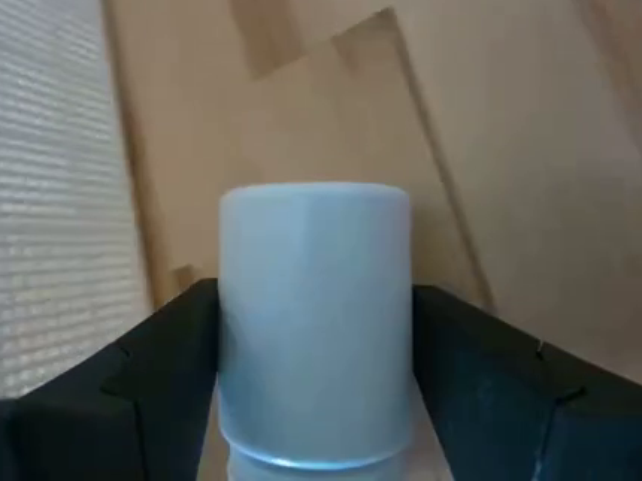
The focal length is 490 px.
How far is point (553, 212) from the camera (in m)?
0.094
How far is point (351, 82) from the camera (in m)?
0.118
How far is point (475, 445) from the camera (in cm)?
7.7
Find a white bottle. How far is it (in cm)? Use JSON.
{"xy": [314, 323], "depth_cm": 8.5}
